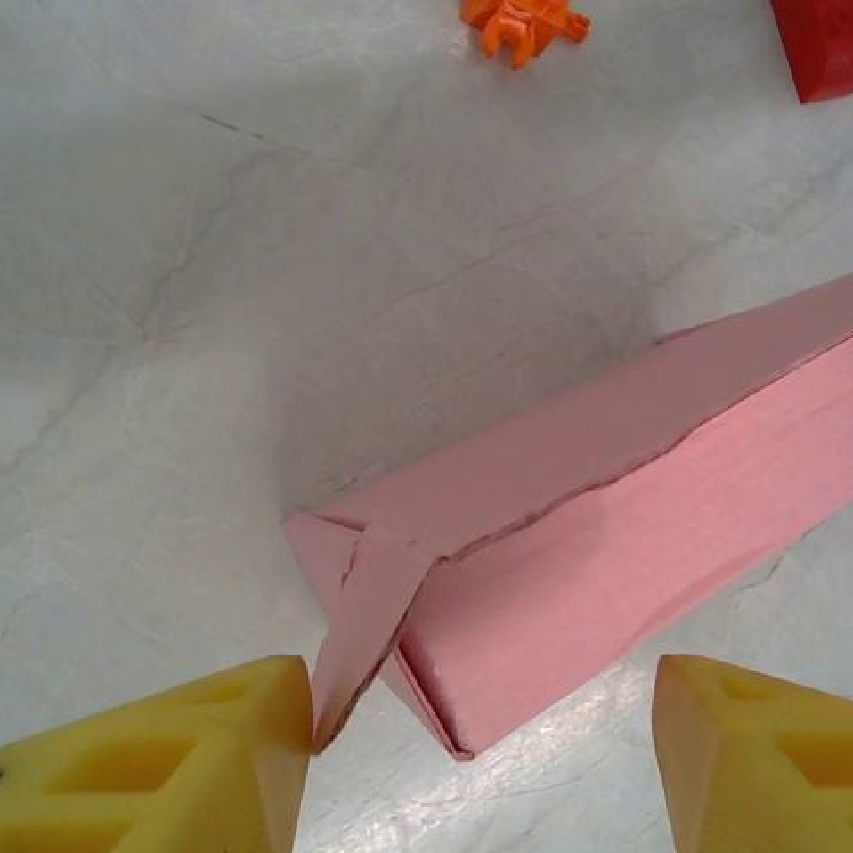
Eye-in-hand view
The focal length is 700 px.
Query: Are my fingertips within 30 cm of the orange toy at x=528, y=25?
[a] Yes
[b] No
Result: a
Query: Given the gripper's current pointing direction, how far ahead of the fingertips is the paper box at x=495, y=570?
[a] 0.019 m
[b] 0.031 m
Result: b
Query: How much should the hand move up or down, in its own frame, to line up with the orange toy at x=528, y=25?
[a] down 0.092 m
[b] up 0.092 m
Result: b
